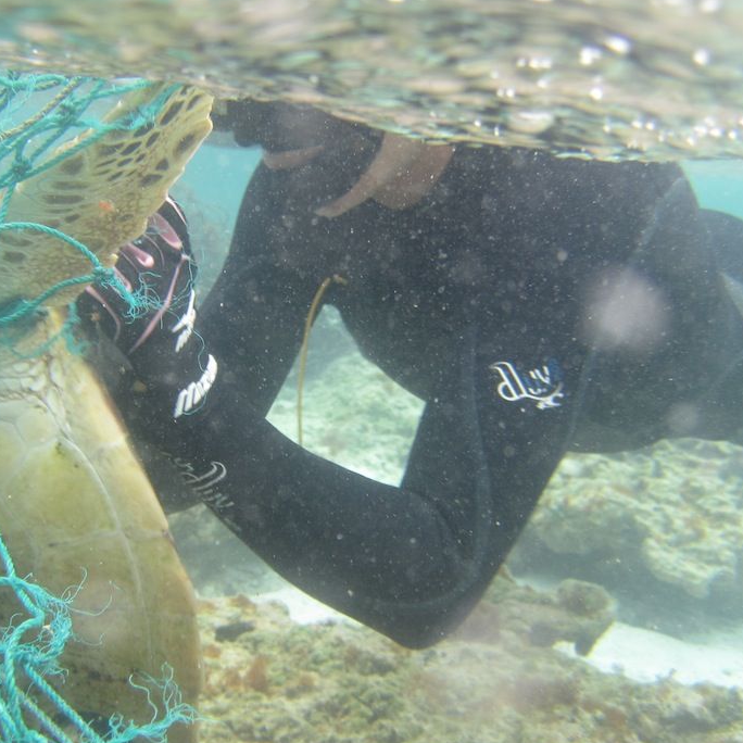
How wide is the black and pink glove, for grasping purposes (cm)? 9.6 centimetres
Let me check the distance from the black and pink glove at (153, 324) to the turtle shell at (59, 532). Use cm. 19.4 centimetres
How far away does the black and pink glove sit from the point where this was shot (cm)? 61.2 centimetres
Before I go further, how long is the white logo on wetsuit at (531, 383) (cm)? 7.2 centimetres
